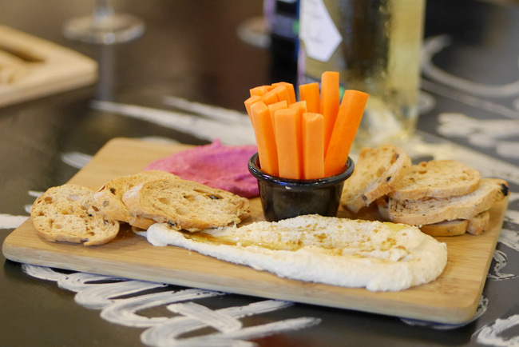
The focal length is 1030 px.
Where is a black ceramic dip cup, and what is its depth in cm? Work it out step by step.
Location: (299, 193)
Edge pixels: (259, 193), (341, 193)
Apparent size = 341 - 259 = 82 px
Real size ≈ 5.4 cm
Distance = focal length × real size / apparent size = 1030 × 5.4 / 82 = 67.8 cm
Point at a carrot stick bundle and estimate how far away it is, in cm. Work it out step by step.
Location: (305, 127)
Edge pixels: (255, 137), (362, 113)
Apparent size = √((362 - 255)² + (137 - 113)²) = 110 px
Real size ≈ 7.2 cm
Distance = focal length × real size / apparent size = 1030 × 7.2 / 110 = 67.4 cm
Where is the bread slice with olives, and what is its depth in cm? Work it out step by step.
Location: (448, 205)
Edge pixels: (387, 217), (507, 193)
Apparent size = √((507 - 387)² + (217 - 193)²) = 122 px
Real size ≈ 8.3 cm
Distance = focal length × real size / apparent size = 1030 × 8.3 / 122 = 70.1 cm
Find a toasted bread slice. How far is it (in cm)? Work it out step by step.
Location: (186, 204)
Edge pixels: (122, 197), (248, 210)
Apparent size = √((248 - 122)² + (210 - 197)²) = 127 px
Real size ≈ 8.5 cm
Distance = focal length × real size / apparent size = 1030 × 8.5 / 127 = 68.9 cm
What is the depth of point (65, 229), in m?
0.668
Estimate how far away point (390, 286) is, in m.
0.612
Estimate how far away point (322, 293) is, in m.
0.614
